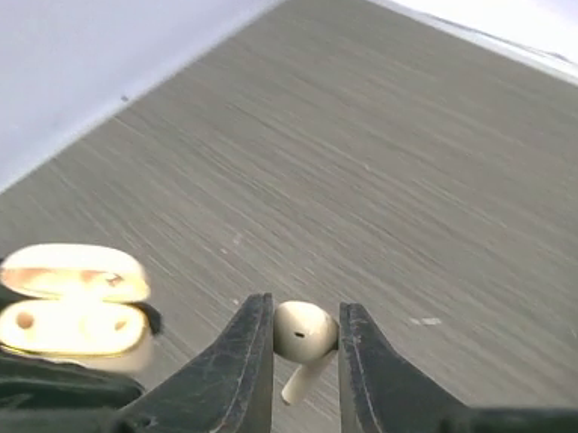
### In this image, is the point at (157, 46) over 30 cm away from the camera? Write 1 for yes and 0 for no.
1

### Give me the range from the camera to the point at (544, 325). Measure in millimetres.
Approx. 447 mm.

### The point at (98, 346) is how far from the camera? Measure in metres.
Approx. 0.211 m.

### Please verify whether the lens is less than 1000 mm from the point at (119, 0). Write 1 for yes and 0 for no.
1

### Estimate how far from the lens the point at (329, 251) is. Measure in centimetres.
Approx. 52.0 cm.

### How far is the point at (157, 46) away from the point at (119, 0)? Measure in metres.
Approx. 0.079 m.

